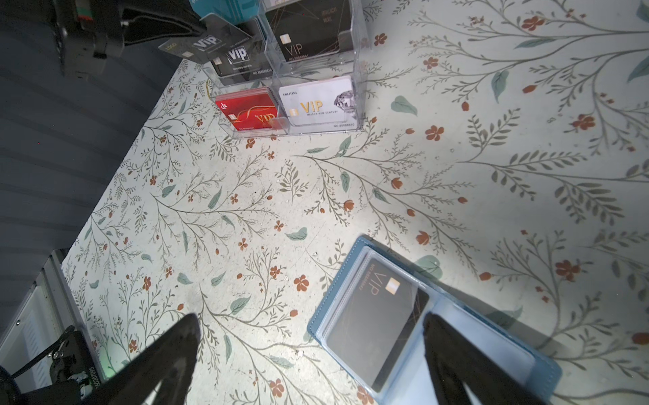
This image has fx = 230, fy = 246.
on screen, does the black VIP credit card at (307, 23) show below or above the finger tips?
above
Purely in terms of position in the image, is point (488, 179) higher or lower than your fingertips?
higher
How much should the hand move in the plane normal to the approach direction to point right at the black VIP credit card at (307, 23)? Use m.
left 0.002m, then up 0.131m
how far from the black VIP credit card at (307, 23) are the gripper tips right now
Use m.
0.254m
